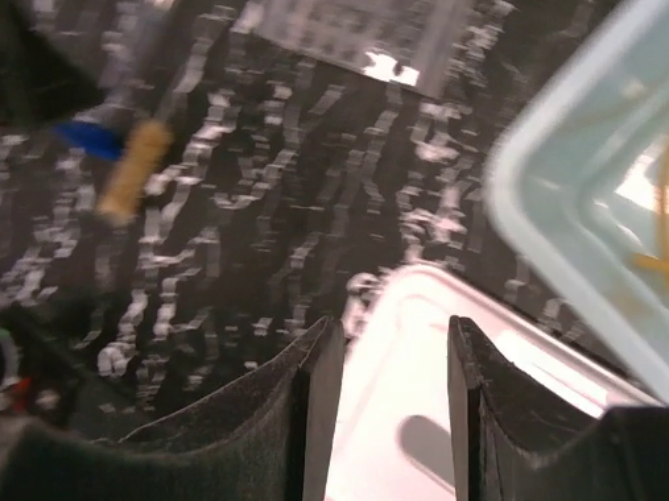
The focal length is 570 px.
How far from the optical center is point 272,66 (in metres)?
0.463

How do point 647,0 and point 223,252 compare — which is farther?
point 223,252

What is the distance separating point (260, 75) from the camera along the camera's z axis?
1.537ft

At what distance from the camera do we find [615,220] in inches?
13.05

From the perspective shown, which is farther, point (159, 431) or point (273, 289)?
point (273, 289)

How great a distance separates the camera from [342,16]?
420 millimetres

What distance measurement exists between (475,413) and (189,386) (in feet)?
1.502

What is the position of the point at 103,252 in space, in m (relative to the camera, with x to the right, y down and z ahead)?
(-0.209, 0.002, 0.561)

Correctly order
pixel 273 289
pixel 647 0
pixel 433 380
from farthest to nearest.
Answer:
pixel 273 289, pixel 433 380, pixel 647 0

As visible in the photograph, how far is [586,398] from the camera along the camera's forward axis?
0.331 meters

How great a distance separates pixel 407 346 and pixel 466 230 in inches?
3.56

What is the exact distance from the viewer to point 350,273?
16.96 inches

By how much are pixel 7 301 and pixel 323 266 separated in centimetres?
37.5

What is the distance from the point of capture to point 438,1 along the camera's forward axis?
0.380 meters

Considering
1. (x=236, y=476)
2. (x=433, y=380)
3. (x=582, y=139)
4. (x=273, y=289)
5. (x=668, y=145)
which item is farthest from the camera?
(x=273, y=289)

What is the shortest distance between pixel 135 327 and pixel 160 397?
0.067 meters

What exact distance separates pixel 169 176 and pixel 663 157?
0.391m

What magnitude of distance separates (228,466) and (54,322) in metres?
0.593

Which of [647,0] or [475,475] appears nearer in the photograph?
[475,475]

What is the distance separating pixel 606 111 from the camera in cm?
25.6

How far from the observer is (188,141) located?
0.507m

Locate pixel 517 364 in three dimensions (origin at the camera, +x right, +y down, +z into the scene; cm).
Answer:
(11.8, 7.3, 35.3)

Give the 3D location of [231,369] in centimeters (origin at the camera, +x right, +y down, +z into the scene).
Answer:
(-8.3, 9.9, 48.9)
